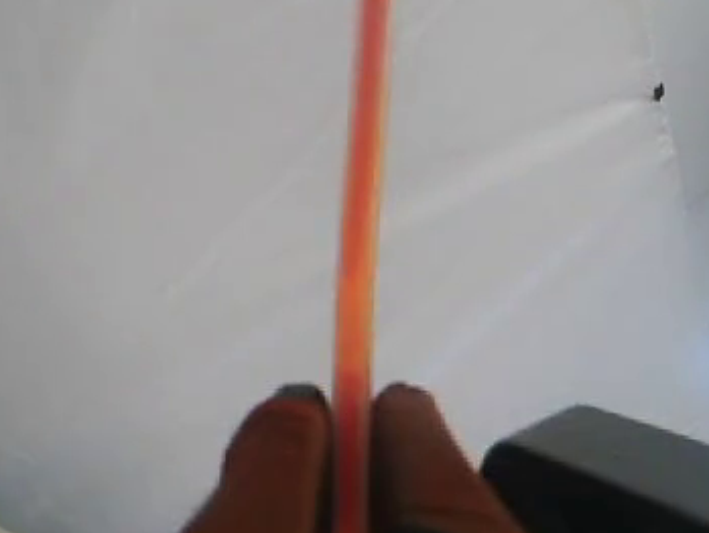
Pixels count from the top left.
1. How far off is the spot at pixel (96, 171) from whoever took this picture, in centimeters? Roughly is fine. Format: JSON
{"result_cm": 61}
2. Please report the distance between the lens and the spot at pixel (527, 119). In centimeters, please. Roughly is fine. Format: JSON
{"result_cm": 77}
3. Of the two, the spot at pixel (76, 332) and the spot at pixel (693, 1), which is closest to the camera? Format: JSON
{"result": "spot at pixel (76, 332)"}
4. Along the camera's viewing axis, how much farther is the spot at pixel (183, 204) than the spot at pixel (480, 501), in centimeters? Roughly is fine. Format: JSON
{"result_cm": 56}
